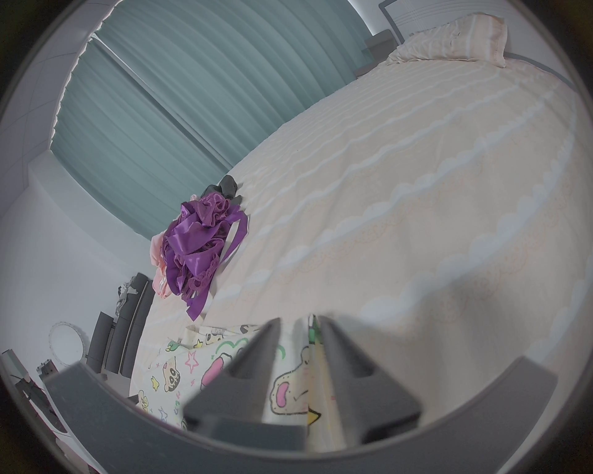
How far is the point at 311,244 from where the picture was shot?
15.6 cm

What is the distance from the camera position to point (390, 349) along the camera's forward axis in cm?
7.0

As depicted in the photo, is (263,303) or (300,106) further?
(300,106)

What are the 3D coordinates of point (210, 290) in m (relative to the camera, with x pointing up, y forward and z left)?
(-0.086, 0.232, 0.138)

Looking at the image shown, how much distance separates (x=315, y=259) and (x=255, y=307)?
80 mm

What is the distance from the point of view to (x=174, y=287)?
26.6 centimetres

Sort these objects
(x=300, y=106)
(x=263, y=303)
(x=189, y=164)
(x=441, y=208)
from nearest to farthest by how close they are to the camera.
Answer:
(x=441, y=208), (x=263, y=303), (x=300, y=106), (x=189, y=164)

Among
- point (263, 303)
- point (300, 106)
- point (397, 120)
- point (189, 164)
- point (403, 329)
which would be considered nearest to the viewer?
point (403, 329)

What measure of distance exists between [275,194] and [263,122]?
3.986 ft

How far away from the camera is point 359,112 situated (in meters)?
0.296

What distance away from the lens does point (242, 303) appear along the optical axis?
0.555 ft

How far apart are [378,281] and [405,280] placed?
1.8cm

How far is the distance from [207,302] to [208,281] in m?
0.033

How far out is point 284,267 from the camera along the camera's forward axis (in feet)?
0.529

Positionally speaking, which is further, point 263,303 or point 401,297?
point 263,303

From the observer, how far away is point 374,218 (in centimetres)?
12.8

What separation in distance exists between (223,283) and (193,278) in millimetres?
57

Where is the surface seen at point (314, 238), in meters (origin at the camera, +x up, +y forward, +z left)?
(-0.002, 0.159, -0.018)

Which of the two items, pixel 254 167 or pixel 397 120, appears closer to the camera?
pixel 397 120

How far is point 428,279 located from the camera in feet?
0.256

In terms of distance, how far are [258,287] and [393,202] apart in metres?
0.159

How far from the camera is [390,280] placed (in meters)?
0.093

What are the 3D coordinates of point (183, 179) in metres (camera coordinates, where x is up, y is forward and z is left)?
(0.565, 1.319, 1.101)
